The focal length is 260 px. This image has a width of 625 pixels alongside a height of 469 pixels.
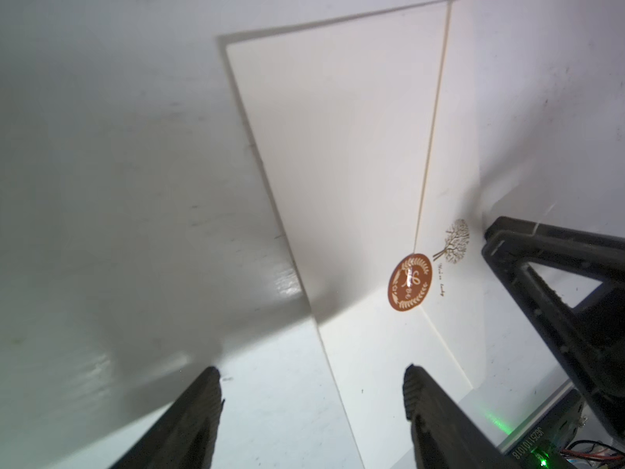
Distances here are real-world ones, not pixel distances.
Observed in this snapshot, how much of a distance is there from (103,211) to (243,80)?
5.3cm

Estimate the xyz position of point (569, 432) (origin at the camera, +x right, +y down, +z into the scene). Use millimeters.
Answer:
(285, 205, 285)

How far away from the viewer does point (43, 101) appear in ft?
0.210

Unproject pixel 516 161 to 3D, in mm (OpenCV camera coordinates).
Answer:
(115, -39, 144)

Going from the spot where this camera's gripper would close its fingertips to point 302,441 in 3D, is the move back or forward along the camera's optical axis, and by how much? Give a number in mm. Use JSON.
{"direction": "forward", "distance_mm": 34}

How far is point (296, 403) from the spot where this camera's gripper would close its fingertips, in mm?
37

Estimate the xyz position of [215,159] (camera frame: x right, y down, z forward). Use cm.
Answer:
(-3.0, -2.2, 8.2)

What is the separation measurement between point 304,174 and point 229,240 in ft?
0.112

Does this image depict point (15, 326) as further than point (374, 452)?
No

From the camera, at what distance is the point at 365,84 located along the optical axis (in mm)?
95

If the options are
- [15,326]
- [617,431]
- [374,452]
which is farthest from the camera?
[374,452]

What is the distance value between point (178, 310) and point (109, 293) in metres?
0.020

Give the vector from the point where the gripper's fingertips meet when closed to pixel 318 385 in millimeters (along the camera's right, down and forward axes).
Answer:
(0, 18, 29)

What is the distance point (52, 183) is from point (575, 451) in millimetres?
504

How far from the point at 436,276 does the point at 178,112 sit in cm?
13.6

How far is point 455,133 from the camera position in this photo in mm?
119

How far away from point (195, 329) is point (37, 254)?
0.153ft

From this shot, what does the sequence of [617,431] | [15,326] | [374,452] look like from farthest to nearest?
[374,452] > [617,431] > [15,326]

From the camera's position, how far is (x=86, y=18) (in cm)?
6.3

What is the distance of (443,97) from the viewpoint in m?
0.111

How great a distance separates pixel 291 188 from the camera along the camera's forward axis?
0.094 meters

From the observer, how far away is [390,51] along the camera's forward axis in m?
0.096

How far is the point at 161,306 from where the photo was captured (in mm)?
87

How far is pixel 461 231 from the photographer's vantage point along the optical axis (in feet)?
0.461

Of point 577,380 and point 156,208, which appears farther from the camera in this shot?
point 577,380

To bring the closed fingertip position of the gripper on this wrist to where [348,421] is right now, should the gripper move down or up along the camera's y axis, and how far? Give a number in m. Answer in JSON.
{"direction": "down", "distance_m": 0.044}

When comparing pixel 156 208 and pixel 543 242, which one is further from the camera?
pixel 543 242
